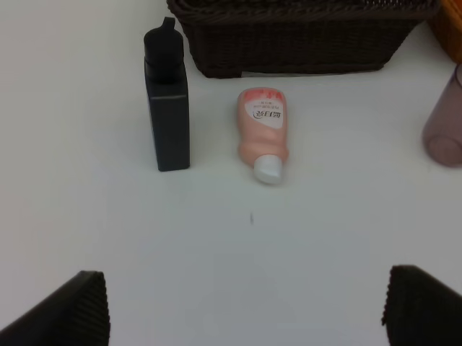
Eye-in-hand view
In the pointing direction, the distance still to close between the jaws and the dark basket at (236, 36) is 390 mm.
The TCP must translate sideways to align with the bottle at (262, 106), by 28 mm to the right.
The approach-axis offset between the TCP and the bottle at (262, 106) is 356 mm.
